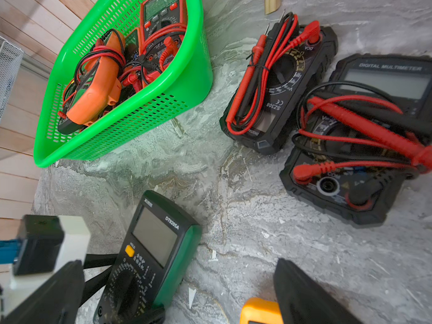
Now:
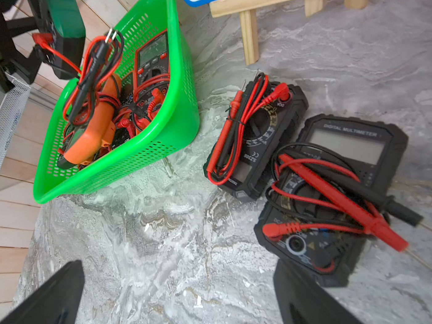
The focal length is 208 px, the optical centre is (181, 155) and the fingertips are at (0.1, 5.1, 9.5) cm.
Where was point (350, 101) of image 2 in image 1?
[385, 43]
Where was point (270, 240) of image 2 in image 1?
[298, 183]
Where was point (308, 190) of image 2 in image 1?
[341, 132]
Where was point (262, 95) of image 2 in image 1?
[290, 37]
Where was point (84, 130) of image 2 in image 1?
[87, 87]
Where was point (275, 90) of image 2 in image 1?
[304, 31]
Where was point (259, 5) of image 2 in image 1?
out of view
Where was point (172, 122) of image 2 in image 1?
[186, 73]
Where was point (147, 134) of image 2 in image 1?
[159, 84]
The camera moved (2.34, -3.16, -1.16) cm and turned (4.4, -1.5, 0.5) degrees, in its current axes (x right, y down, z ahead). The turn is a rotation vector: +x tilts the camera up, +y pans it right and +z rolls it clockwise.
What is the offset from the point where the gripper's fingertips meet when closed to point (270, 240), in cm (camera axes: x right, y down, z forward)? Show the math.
In image 1: (298, 183)
Lens distortion: small, but non-square pixels can throw off triangulation
Depth ≈ 16.6 cm
Right of the camera ≈ 7.1 cm
Down from the camera ≈ 6.3 cm
Offset = (right, down, depth) - fingertips = (7.1, 6.3, 16.6) - (0.1, 5.1, 9.5) = (7.0, 1.2, 7.1) cm
Between the fingers? no
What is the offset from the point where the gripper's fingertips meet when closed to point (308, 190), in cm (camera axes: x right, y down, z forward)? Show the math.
In image 1: (341, 132)
Lens distortion: small, but non-square pixels can throw off triangulation
Depth ≈ 16.5 cm
Right of the camera ≈ 10.2 cm
Down from the camera ≈ 2.6 cm
Offset = (right, down, depth) - fingertips = (10.2, 2.6, 16.5) - (0.1, 5.1, 9.5) = (10.1, -2.5, 7.0) cm
Between the fingers? no
